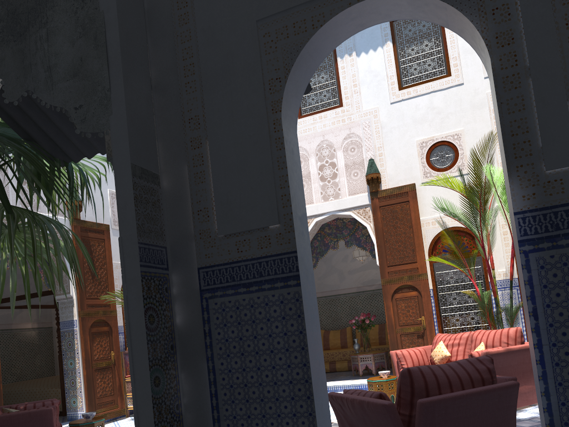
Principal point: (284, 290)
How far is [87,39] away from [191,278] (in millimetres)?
949

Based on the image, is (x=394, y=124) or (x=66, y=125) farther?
(x=394, y=124)

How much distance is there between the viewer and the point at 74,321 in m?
5.86

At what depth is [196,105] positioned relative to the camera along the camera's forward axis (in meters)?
1.93

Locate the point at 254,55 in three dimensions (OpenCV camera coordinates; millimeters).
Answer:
(-114, -884, 1832)

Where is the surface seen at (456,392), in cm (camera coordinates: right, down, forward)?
(78, 46, 220)

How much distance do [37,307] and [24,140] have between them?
607 centimetres

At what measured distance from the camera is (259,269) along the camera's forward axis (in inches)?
71.1

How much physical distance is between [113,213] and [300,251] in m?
5.71

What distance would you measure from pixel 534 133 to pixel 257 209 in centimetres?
94

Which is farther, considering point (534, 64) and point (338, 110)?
point (338, 110)

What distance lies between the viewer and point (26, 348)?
8.35 metres

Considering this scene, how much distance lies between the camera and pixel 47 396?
6.56m

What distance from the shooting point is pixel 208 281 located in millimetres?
1886

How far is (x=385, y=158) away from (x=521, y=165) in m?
5.01

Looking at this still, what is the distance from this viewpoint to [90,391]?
5.80 m

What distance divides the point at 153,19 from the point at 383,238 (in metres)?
4.56

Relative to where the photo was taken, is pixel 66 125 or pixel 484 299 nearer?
pixel 66 125

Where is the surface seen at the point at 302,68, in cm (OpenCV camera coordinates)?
(6, -76, 167)

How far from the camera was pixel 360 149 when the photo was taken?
6.40m

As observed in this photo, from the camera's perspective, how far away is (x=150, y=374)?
5.79 ft

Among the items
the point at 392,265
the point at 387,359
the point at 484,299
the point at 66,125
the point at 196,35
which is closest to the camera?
the point at 196,35

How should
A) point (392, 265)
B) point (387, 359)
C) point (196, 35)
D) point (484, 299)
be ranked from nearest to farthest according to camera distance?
1. point (196, 35)
2. point (484, 299)
3. point (392, 265)
4. point (387, 359)
